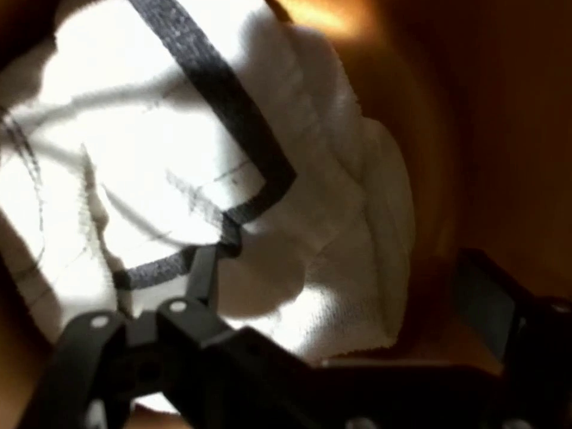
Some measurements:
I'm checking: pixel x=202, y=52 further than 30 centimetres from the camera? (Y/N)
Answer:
N
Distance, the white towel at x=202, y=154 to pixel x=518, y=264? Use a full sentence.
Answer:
The 3D distance between the white towel at x=202, y=154 and pixel x=518, y=264 comes to 14.1 centimetres.
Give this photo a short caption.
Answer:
Crumpled striped cloth near a robot gripper
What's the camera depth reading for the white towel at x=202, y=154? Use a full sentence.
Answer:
The range from the camera to the white towel at x=202, y=154 is 15.0 centimetres.
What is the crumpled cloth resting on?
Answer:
The cloth is resting on a brownish-orange surface.
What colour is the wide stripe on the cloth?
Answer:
Black or dark grey
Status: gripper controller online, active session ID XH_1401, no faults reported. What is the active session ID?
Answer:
The active session ID is XH_1401.
